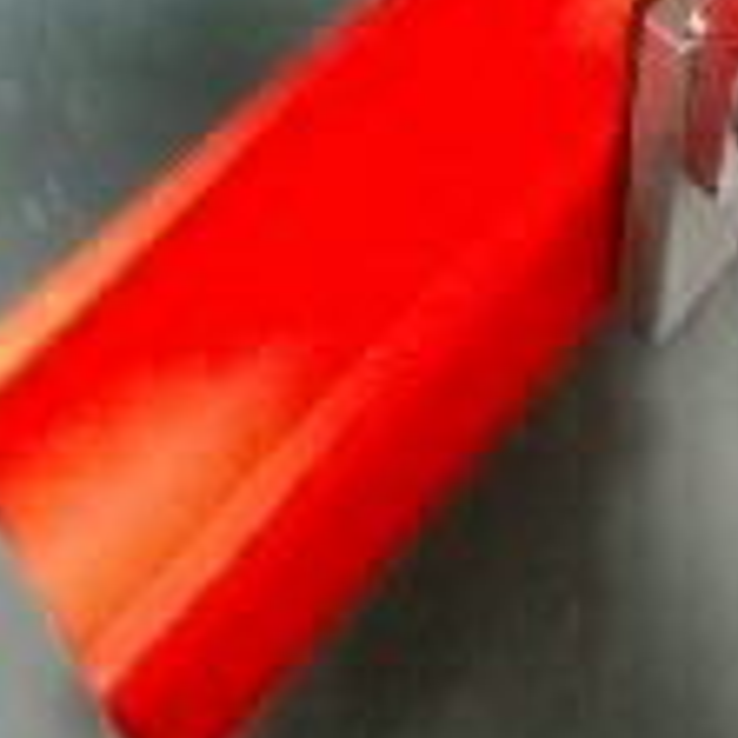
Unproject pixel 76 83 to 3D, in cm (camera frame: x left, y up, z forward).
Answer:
(5.7, 4.2, 21.2)

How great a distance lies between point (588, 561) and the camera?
6.05 inches

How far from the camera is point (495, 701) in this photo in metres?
0.146

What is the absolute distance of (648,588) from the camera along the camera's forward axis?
15.0 centimetres

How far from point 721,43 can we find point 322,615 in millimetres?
70

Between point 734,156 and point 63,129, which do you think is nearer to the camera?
point 734,156

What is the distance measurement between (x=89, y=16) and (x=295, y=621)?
131 millimetres

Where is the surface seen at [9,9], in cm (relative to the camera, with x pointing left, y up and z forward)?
(7.3, 5.6, 22.4)

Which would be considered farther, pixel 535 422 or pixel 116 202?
pixel 116 202

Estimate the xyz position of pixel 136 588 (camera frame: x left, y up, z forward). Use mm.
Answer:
(24, -17, 113)

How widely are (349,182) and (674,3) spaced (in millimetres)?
42

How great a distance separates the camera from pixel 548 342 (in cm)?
14.3

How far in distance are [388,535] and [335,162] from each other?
0.118 feet

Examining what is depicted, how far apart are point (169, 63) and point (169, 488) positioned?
11.1cm

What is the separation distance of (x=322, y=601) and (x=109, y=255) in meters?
0.040

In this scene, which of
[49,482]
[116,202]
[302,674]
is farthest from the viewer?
[116,202]

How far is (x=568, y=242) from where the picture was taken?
0.441 ft

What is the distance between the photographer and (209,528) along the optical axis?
115 millimetres

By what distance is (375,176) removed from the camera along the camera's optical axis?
130 millimetres

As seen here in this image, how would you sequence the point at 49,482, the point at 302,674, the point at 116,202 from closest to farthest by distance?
the point at 49,482
the point at 302,674
the point at 116,202

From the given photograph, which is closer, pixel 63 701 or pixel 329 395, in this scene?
pixel 329 395

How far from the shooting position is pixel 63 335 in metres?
0.120

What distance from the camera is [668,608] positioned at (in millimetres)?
149
